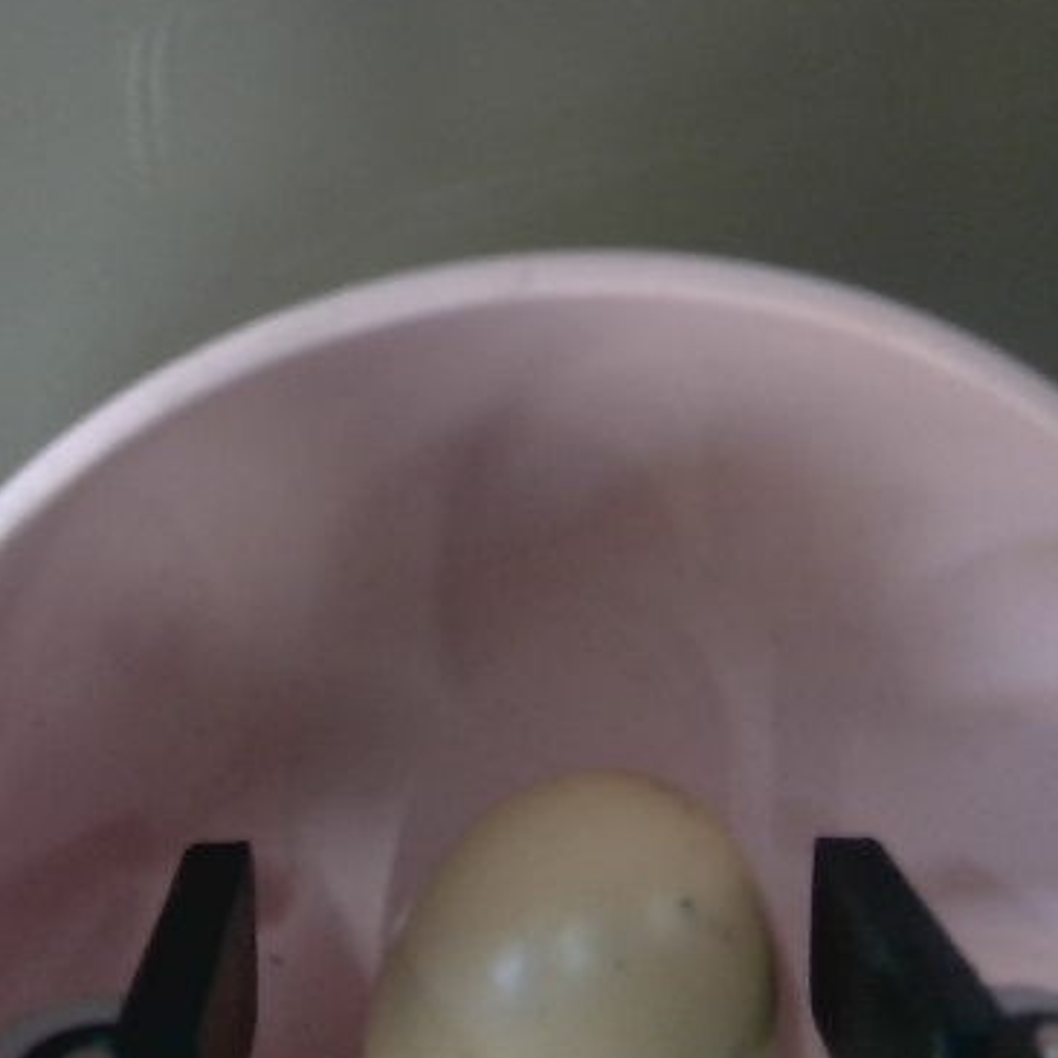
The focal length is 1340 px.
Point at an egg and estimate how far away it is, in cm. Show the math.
Location: (581, 957)
Opposite edges: (395, 943), (769, 943)
Size in the image = 769 - 395 = 374 px
Actual size ≈ 3.9 cm
Distance from the camera = focal length * actual size / size in the image = 1340 * 3.9 / 374 = 14.0 cm
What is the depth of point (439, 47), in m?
0.15
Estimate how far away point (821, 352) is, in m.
0.11
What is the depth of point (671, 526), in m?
0.15
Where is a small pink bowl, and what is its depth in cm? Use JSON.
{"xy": [459, 534], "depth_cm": 14.7}
